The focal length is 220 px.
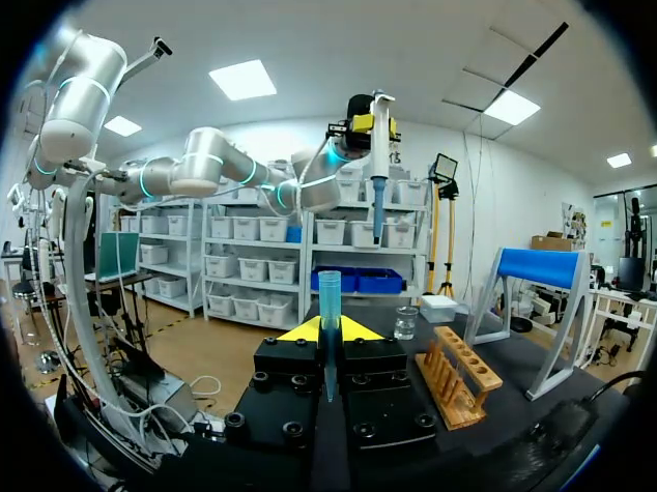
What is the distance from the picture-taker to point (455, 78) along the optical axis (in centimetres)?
137.9

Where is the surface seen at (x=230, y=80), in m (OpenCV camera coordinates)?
(-1.030, -1.707, 1.613)

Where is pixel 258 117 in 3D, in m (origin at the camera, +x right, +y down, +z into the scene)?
(-0.977, -1.767, 2.540)

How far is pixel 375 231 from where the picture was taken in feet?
0.919

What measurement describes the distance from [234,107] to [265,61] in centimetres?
99.4

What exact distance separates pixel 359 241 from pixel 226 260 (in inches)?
54.82

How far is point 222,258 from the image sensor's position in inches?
83.35

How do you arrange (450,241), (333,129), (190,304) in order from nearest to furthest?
(333,129)
(450,241)
(190,304)

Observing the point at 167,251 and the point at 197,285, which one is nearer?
the point at 197,285

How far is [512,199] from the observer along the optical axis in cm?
230.5

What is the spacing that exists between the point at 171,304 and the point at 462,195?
401.9 centimetres

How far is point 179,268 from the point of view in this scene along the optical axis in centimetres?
233.3

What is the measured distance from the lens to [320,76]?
1.714 metres

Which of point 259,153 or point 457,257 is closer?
point 457,257

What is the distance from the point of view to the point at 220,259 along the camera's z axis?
211.7cm

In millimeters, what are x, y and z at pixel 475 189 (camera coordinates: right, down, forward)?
(1947, -743, 2362)

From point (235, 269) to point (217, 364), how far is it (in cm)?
120.5

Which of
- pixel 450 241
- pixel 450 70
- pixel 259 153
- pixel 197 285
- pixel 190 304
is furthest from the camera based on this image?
pixel 259 153

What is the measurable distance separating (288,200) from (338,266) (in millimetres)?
1932

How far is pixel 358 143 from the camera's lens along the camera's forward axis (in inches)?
14.67

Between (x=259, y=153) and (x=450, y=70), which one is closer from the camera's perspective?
(x=450, y=70)

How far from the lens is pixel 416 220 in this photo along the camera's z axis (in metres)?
2.299

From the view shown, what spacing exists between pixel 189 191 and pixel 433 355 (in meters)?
0.677
